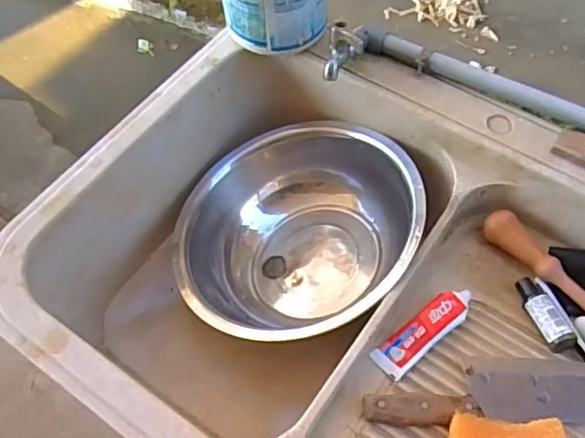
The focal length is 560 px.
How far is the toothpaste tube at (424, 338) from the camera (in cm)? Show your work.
Edges: (382, 370), (468, 290)
Real span: about 13.4 cm
Span in pixels = sqrt((468 - 382)^2 + (370 - 290)^2) = 117 px
Depth = focal length * real span / span in pixels = 560 * 13.4 / 117 = 64.1 cm
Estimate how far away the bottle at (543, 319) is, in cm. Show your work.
Edges: (523, 277), (569, 349)
Real span: about 10.2 cm
Span in pixels = sqrt((569 - 523)^2 + (349 - 277)^2) = 85 px
Depth = focal length * real span / span in pixels = 560 * 10.2 / 85 = 67.2 cm
